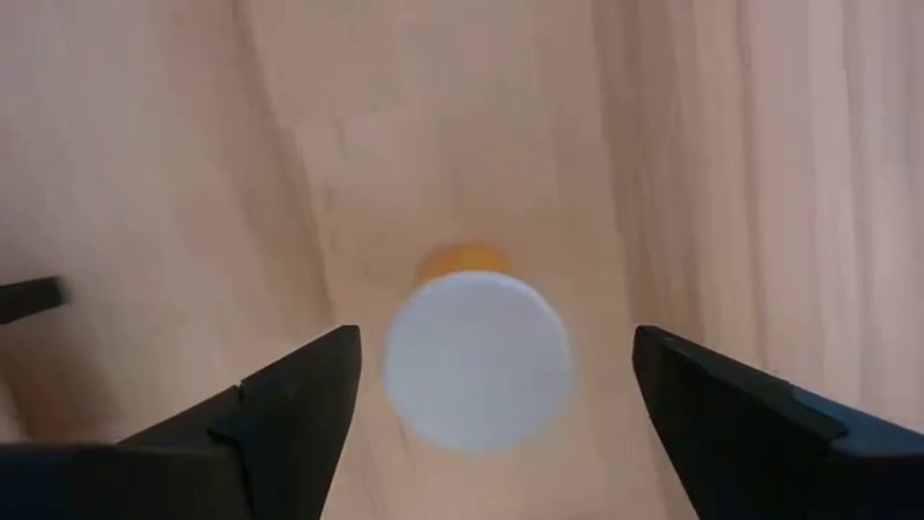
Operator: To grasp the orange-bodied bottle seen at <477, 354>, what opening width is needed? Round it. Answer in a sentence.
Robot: The width of the orange-bodied bottle seen at <477, 354> is 5cm.
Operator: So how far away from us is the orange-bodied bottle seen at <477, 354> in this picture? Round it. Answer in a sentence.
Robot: The estimated depth of the orange-bodied bottle seen at <477, 354> from the camera is 11cm.
